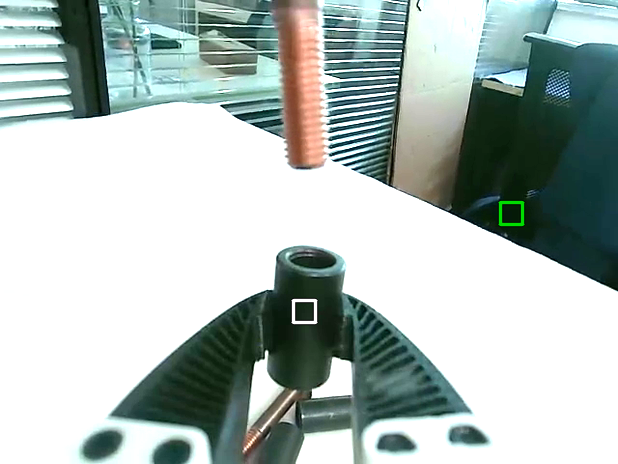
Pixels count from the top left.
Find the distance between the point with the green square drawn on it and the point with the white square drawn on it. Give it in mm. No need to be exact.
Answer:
680 millimetres
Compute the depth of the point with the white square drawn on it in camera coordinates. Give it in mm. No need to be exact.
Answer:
126 millimetres
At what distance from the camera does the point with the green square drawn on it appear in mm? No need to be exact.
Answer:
722 millimetres
